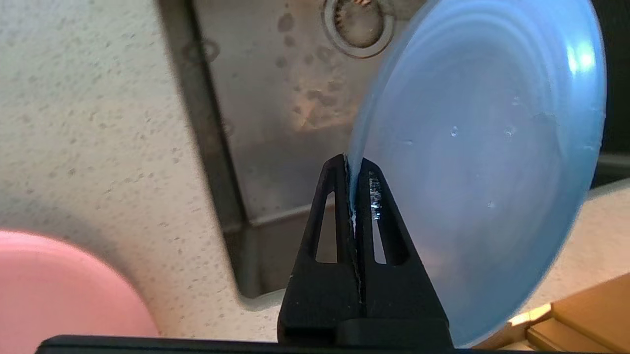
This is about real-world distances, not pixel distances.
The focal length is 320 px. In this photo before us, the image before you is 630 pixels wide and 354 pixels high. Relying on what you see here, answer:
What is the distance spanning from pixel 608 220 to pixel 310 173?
0.379 metres

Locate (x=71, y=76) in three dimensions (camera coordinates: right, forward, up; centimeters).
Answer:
(-17.4, 22.4, 7.4)

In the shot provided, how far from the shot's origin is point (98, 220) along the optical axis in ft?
0.795

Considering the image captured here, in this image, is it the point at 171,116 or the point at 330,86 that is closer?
the point at 171,116

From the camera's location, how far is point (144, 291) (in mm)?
258

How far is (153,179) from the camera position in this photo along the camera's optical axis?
25.0 centimetres

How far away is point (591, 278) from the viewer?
376mm

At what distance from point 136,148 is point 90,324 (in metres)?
0.139

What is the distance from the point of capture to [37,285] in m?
0.233

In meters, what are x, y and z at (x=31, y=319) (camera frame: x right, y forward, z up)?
(-0.210, 0.234, -0.103)

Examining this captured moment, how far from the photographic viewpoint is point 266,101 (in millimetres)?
464

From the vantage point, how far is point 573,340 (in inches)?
44.16

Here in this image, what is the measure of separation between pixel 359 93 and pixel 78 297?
1.391 ft

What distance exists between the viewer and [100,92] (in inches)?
9.09

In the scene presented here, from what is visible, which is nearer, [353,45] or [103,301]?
[103,301]

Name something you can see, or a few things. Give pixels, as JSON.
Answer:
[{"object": "plate", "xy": [482, 162]}]

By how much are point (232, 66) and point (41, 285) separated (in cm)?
33.2
